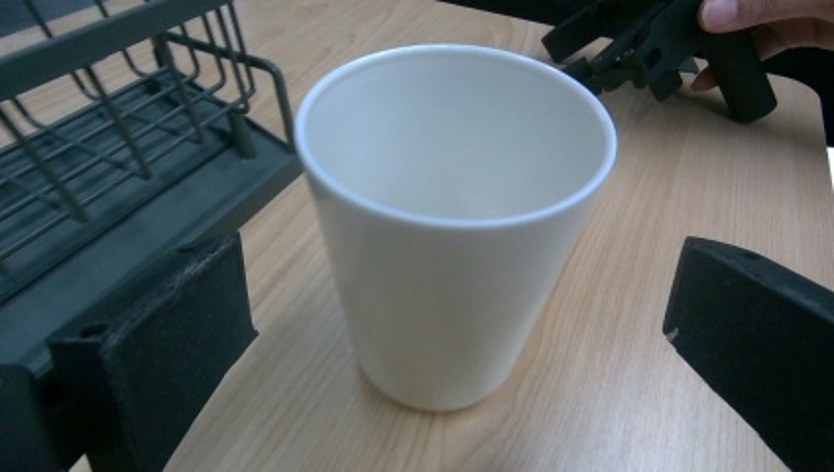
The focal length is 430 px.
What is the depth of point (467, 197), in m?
0.147
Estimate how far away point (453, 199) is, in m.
0.149
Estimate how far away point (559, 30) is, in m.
0.317
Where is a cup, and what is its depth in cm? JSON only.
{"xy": [455, 142], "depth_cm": 13.7}
